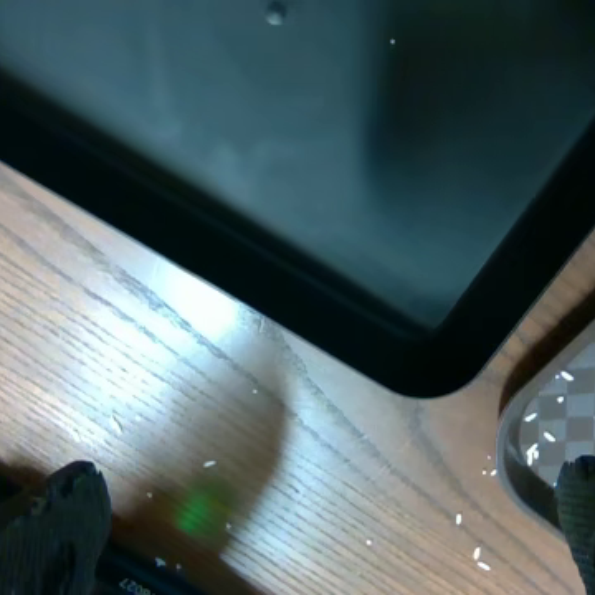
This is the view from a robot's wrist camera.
**quick check: the black tray seen at 453,124 left or right of the tool tip**
right

**How far does the arm still need to advance before the fingertips are even with the black tray seen at 453,124?**
6 inches

**camera image wise should i go up or down to be aiming at the black tray seen at 453,124**
up

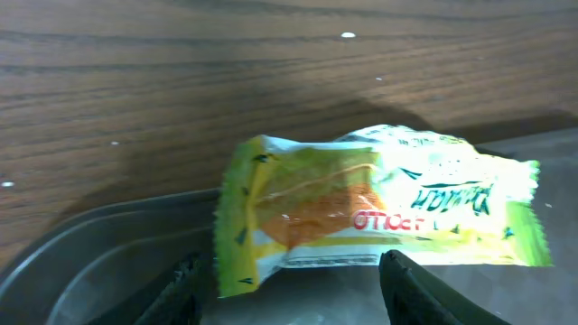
**quick check: the green-yellow snack wrapper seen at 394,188 left or right of the tool tip**
right

**How far does the arm still need to advance before the fingertips are even with the green-yellow snack wrapper?**
1 inch

**camera image wise should i go up or down to be aiming at the green-yellow snack wrapper**
up

